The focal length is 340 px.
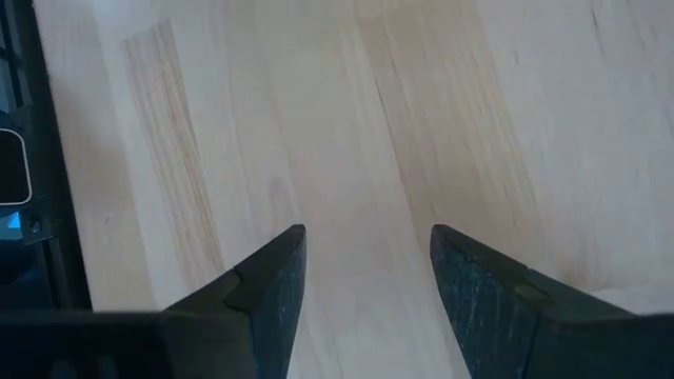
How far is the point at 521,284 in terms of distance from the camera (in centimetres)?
6.7

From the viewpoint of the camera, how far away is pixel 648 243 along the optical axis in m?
0.119

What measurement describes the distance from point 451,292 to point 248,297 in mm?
55

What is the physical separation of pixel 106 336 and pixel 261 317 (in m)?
0.036

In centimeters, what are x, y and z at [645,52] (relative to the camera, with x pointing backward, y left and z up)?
(-11.9, -10.9, 4.8)

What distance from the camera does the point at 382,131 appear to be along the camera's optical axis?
5.74 inches

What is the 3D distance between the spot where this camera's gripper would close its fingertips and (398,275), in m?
0.042

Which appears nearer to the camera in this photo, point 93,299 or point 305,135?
point 305,135

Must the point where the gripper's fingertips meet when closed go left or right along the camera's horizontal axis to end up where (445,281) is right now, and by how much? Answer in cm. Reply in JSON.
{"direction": "right", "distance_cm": 2.0}

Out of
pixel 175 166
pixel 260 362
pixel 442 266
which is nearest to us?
pixel 260 362

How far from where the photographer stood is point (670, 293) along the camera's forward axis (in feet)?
0.383

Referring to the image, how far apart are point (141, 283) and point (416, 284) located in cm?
14.6

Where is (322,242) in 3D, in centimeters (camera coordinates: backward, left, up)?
(-15.3, 0.6, -2.4)

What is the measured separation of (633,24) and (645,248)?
3.14 inches

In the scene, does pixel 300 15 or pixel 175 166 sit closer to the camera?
pixel 300 15

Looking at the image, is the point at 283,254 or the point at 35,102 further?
the point at 35,102

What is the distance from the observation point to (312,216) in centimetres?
15.5

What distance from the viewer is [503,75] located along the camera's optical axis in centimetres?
13.2

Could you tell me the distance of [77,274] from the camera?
0.199 m

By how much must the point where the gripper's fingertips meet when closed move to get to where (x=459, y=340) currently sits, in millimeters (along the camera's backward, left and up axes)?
(21, -22, -21)

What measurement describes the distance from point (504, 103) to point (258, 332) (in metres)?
0.121

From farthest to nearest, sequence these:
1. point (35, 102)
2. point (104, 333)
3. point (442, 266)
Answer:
point (35, 102)
point (442, 266)
point (104, 333)

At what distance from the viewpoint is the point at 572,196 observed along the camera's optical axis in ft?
0.411

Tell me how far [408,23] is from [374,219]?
8.4 centimetres

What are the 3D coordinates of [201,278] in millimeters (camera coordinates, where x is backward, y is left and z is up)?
(-172, 68, -45)

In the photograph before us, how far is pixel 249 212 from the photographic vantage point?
164mm

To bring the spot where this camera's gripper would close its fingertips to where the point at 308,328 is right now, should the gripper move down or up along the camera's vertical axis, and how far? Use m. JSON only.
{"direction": "down", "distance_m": 0.045}
